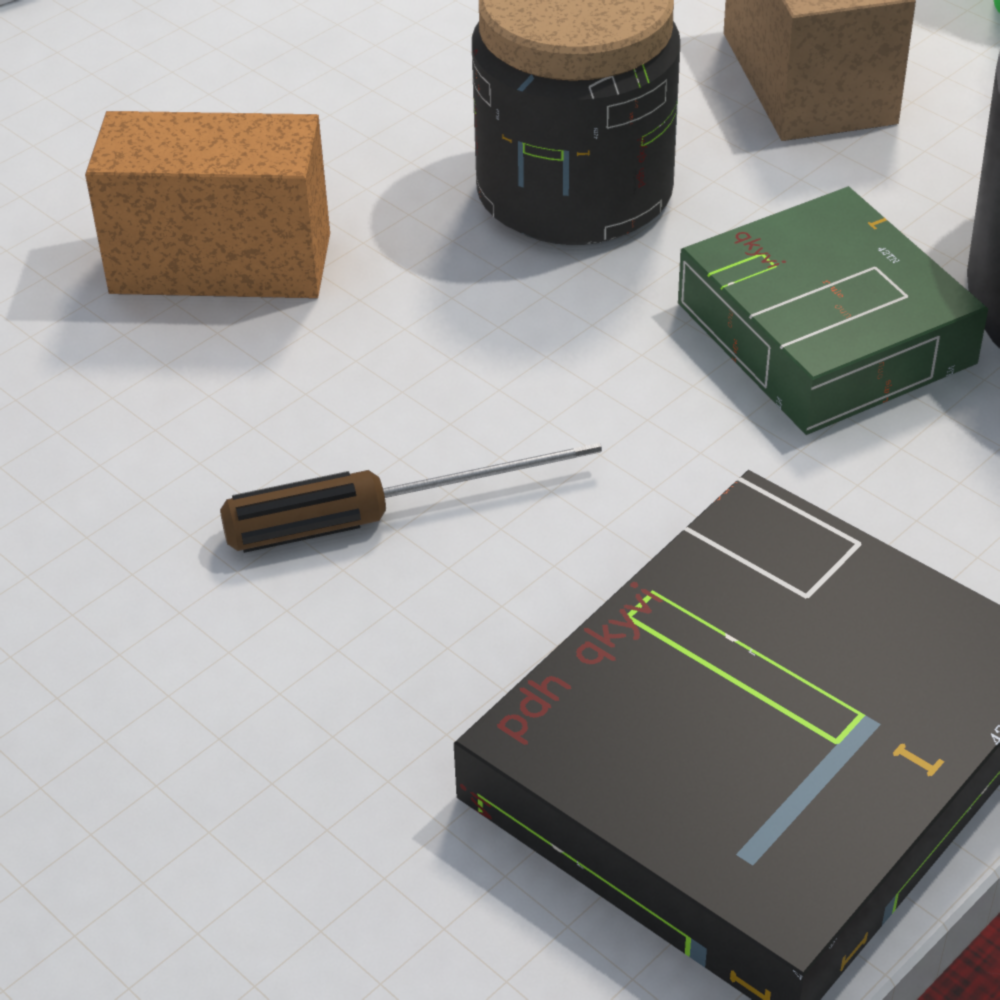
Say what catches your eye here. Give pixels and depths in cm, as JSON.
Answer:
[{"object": "jar", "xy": [575, 115], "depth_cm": 79.1}]

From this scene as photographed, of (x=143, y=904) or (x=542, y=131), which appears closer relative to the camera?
(x=143, y=904)

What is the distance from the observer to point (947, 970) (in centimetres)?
166.9

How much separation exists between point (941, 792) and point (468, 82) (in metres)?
0.443

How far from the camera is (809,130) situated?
2.915 ft

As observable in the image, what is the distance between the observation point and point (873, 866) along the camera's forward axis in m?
0.591

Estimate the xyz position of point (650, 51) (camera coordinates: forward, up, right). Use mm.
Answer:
(789, 171, 57)

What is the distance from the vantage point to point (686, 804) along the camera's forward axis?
1.994ft

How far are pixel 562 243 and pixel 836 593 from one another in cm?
23.5

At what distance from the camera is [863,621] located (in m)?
0.657

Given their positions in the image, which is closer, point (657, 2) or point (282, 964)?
point (282, 964)

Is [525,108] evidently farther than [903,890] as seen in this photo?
Yes

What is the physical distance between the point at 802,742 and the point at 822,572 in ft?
0.233

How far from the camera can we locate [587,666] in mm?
646

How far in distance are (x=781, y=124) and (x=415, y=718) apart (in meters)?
0.349

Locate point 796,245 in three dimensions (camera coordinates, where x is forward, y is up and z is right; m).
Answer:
(0.793, 0.098, 0.114)

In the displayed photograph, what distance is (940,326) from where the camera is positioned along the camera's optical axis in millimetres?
759

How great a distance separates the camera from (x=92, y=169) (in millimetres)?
785
